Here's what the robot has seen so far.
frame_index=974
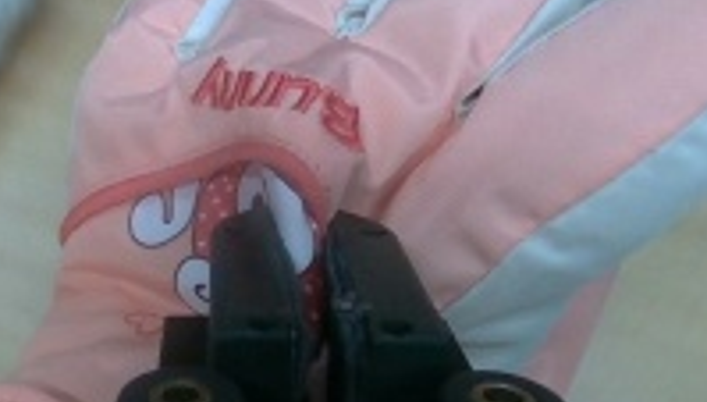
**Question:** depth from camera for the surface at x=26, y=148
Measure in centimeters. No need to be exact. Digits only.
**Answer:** 19

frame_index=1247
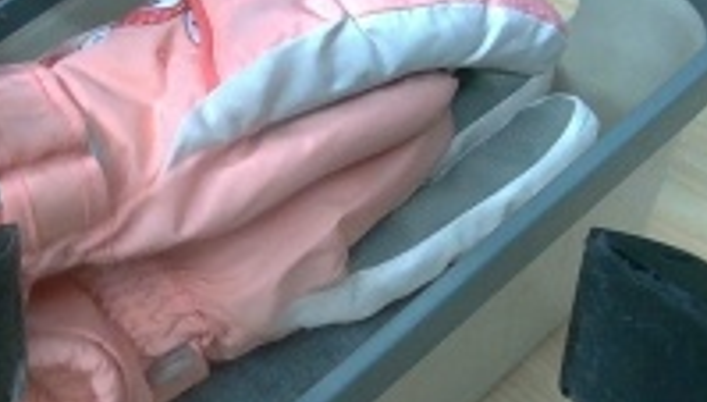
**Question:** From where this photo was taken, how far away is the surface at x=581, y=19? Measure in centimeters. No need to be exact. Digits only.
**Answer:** 25

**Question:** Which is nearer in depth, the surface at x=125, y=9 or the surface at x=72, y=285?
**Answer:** surface at x=72, y=285

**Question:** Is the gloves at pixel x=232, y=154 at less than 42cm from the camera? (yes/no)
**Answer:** yes

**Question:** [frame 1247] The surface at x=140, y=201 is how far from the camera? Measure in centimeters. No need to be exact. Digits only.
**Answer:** 16

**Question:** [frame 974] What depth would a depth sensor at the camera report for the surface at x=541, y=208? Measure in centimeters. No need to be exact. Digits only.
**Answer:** 12

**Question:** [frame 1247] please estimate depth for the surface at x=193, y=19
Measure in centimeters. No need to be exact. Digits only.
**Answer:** 18

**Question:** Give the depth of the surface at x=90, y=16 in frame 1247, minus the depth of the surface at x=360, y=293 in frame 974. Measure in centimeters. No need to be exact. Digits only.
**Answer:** 19

